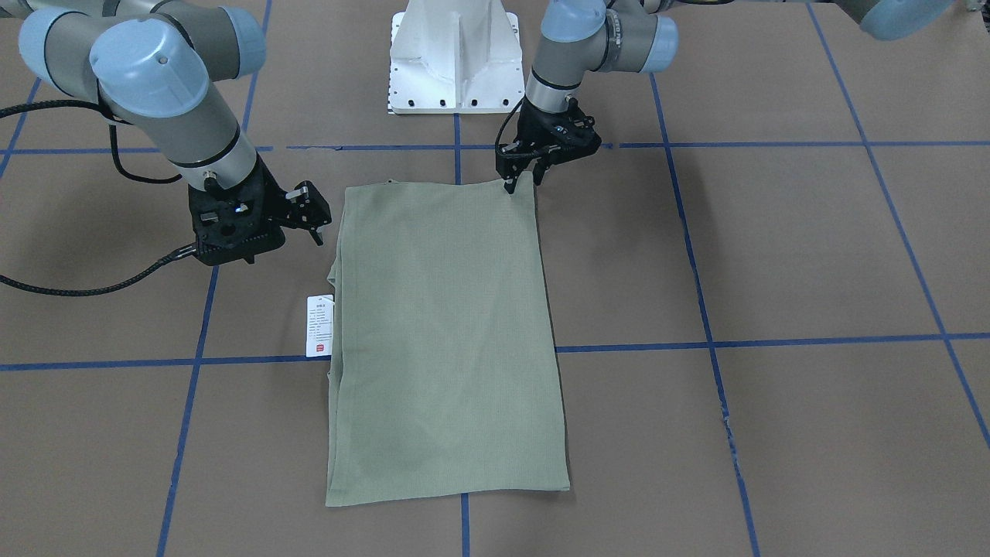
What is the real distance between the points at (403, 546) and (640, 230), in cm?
62.7
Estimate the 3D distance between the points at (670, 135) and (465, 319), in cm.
54.8
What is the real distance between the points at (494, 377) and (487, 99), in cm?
54.5
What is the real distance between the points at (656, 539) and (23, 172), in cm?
119.0
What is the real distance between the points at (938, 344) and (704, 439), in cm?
44.5
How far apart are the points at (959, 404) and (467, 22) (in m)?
1.011
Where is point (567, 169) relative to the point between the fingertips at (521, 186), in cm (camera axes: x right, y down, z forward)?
8.6, -3.9, 3.9
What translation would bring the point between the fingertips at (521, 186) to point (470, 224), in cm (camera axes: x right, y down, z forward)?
-8.9, 7.2, -2.7
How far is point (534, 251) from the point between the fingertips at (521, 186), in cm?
13.7
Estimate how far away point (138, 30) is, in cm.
43.4
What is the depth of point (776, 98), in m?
1.085
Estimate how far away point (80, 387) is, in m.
0.784
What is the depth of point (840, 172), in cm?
101.4
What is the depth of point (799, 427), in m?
0.808
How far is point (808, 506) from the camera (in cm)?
75.8
